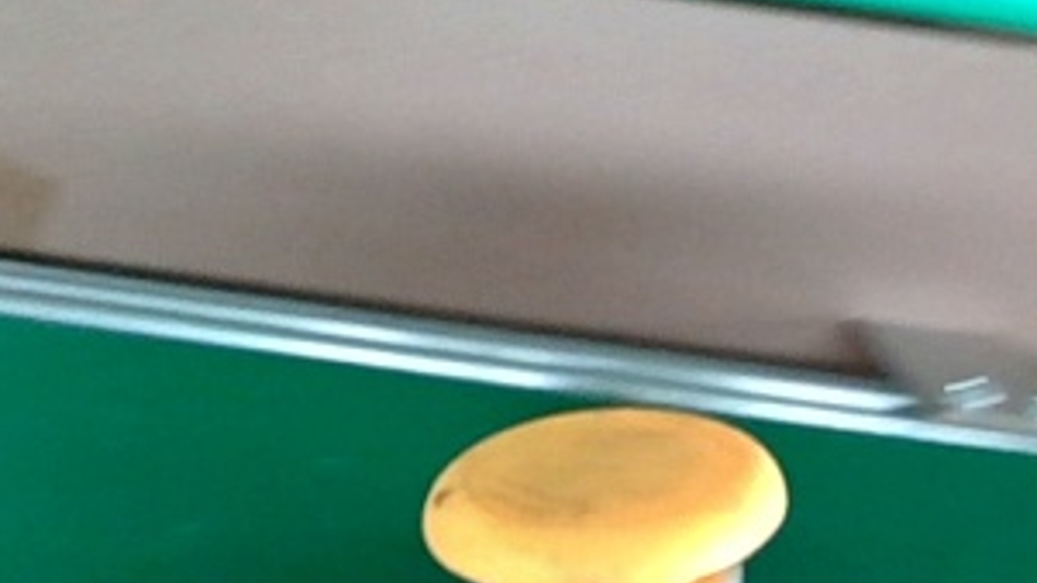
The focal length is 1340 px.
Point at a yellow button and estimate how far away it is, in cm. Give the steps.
Location: (608, 519)
Endpoints: (425, 519), (783, 519)
Span in pixels = 783 - 425 = 358 px
Physical span ≈ 3.8 cm
Depth = focal length * physical span / span in pixels = 1340 * 3.8 / 358 = 14.2 cm
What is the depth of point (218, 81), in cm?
27.9
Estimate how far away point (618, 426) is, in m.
0.159
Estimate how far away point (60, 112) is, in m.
0.278
